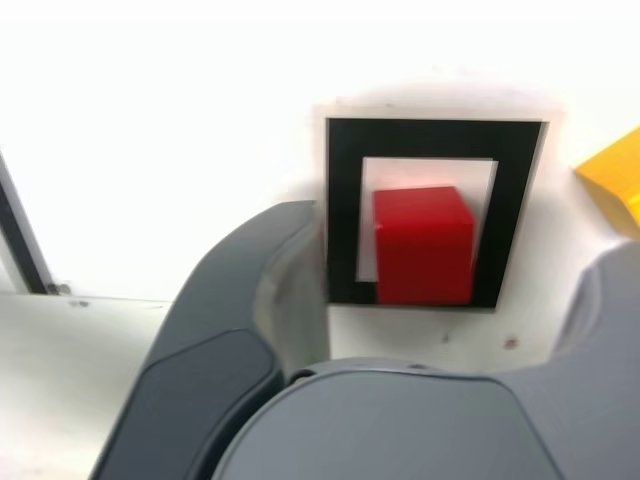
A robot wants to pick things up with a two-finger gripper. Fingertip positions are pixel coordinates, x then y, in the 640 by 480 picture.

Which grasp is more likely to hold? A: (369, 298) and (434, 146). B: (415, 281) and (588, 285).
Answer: A

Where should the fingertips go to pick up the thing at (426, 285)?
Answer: [[350, 239], [479, 229]]

